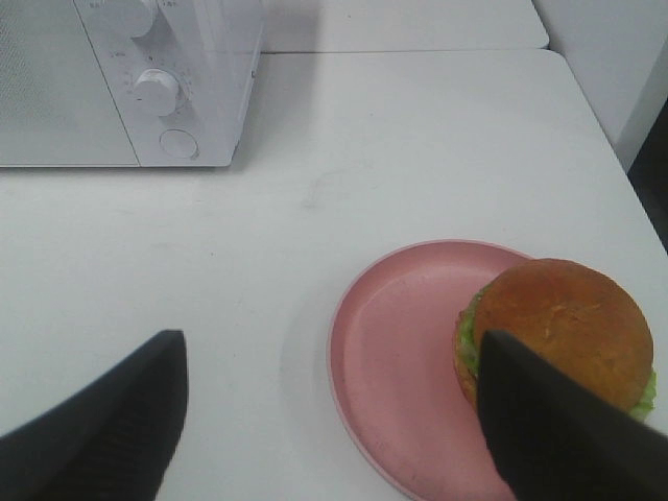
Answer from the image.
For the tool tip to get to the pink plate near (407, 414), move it 0.055 m to the right, 0.177 m down and 0.192 m forward.
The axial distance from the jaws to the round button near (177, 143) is 0.408 m.
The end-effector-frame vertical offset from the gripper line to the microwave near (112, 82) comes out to 0.029 m up.
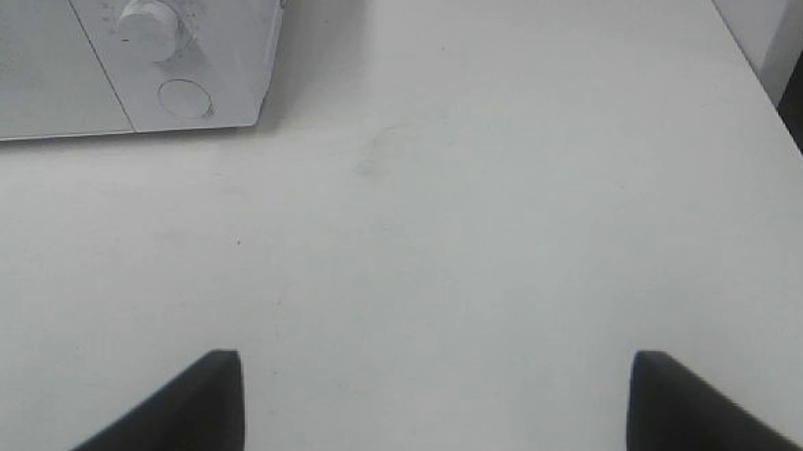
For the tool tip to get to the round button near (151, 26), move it 0.173 m to the left, 0.032 m up and 0.350 m forward.
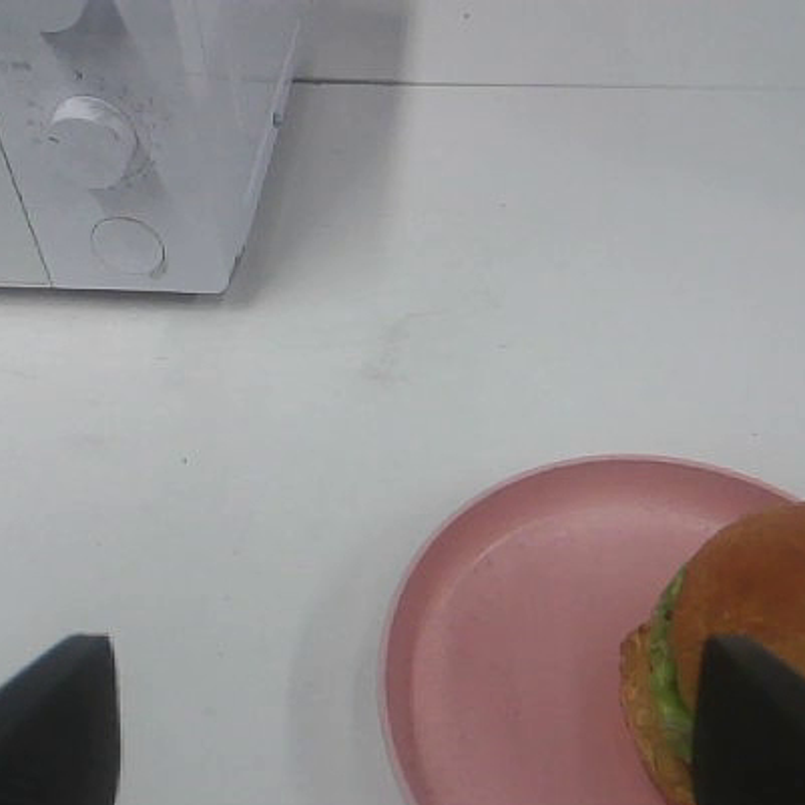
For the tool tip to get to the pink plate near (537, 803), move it 0.048 m to the right, 0.170 m down and 0.180 m forward.
